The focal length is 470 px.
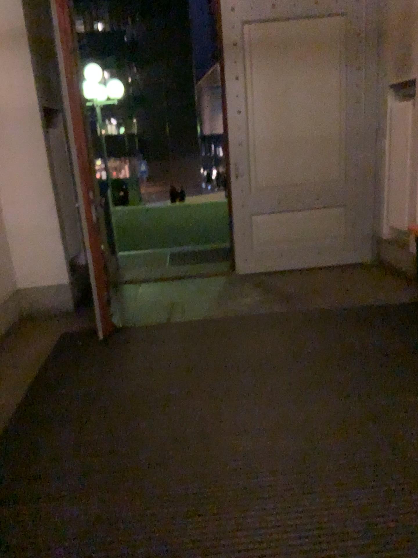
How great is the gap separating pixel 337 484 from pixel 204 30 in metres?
4.28

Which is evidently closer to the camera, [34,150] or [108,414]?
[108,414]

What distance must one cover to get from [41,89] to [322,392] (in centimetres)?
329

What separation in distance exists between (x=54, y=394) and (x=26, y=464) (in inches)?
26.8

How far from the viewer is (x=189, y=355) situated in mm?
3391

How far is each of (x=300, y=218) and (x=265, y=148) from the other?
82 cm

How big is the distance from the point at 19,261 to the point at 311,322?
2.61 m

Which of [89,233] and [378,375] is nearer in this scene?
[378,375]

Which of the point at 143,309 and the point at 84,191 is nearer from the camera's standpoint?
the point at 84,191

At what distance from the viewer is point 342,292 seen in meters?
4.42

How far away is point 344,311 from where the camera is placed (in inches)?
156

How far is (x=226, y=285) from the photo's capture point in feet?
16.0

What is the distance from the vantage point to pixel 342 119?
15.5 feet

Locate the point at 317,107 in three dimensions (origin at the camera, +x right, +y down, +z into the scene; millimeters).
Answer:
(1101, -1663, 4688)

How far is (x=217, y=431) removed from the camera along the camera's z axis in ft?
8.14

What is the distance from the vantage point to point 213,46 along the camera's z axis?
15.2 ft

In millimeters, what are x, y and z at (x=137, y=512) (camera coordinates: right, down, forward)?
(-299, 1009, 1973)

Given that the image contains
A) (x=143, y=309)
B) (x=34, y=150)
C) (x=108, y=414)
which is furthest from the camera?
(x=143, y=309)

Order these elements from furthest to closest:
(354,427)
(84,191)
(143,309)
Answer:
(143,309)
(84,191)
(354,427)

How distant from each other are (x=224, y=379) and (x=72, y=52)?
2454mm

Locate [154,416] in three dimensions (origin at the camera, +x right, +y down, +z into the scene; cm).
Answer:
(-30, 82, 266)

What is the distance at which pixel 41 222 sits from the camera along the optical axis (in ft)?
13.5

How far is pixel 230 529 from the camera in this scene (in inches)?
72.8
